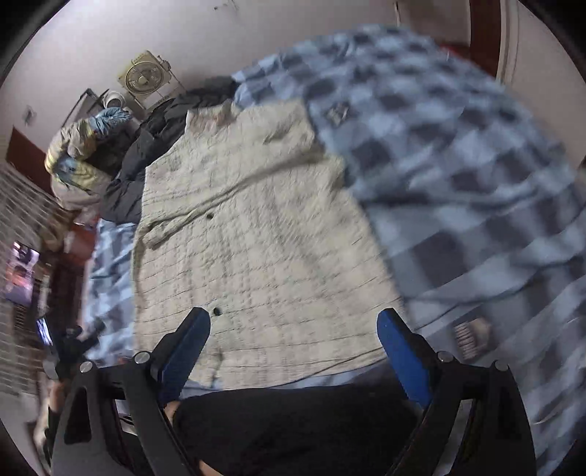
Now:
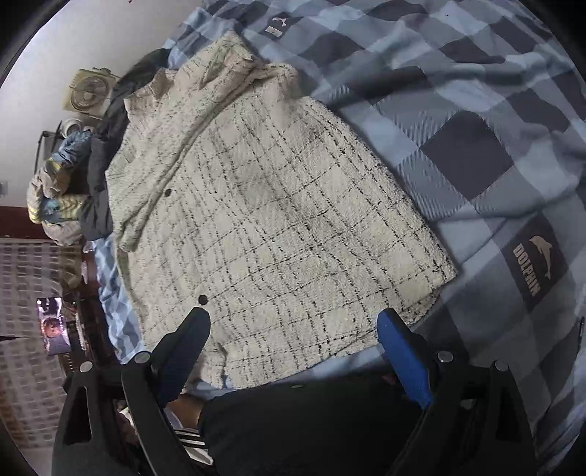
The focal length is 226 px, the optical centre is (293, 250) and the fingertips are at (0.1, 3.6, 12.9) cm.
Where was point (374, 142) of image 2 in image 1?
[382, 237]
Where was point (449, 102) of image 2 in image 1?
[438, 221]
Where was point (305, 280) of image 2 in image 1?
[310, 317]
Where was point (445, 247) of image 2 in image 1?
[407, 316]
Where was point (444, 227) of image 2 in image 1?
[412, 302]
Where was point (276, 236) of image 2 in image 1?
[297, 282]
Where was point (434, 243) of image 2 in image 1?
[401, 311]
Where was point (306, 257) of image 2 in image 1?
[314, 301]
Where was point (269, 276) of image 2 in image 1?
[283, 308]
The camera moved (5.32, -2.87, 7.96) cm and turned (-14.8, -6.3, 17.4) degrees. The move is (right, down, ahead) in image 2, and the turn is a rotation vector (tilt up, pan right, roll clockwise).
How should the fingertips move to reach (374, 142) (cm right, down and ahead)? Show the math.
Match in image 1: (382, 237)
Lens distortion: too large to triangulate
Depth by eye ≈ 18.3 cm
Right of the camera ≈ 7.5 cm
Down from the camera ≈ -10.0 cm
From the fingertips = (right, down, depth) - fingertips = (7.5, -10.0, 18.3) - (0.1, 3.6, 12.9) = (7.4, -13.6, 5.4) cm
Between the fingers? no
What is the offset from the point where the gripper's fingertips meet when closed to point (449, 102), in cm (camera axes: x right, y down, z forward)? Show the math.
Match in image 1: (438, 221)
Lens distortion: too large to triangulate
Depth by eye ≈ 14.4 cm
Right of the camera ≈ 15.1 cm
Down from the camera ≈ -14.4 cm
From the fingertips = (right, down, depth) - fingertips = (15.1, -14.4, 14.4) - (0.1, 3.6, 12.9) = (15.0, -18.0, 1.5) cm
Between the fingers? no
